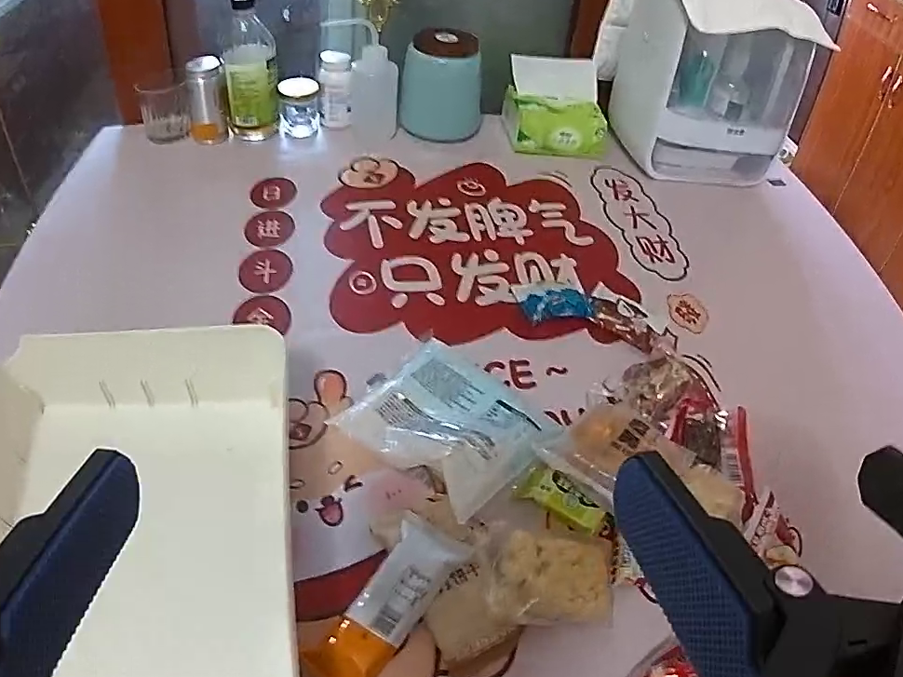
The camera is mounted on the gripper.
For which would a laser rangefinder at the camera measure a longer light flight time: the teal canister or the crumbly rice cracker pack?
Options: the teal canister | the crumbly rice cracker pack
the teal canister
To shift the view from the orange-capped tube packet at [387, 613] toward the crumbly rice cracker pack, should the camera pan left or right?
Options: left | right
right
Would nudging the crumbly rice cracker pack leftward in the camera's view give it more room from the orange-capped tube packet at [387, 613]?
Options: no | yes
no
